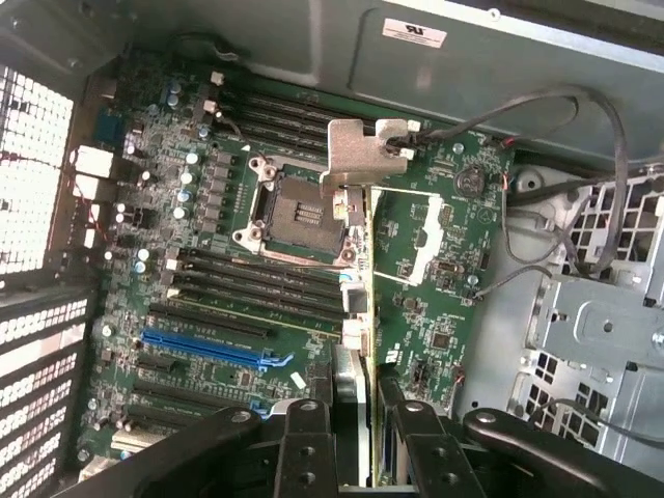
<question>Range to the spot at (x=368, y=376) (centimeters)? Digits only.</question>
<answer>14.1</answer>
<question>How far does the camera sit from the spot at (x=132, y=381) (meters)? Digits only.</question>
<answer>0.312</answer>
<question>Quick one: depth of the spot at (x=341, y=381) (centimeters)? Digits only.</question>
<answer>13.9</answer>
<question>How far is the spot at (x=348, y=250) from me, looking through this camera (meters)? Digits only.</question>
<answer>0.306</answer>
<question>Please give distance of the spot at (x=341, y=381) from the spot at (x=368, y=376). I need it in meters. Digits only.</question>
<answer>0.010</answer>
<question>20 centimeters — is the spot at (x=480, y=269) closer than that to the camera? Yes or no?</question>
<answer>no</answer>
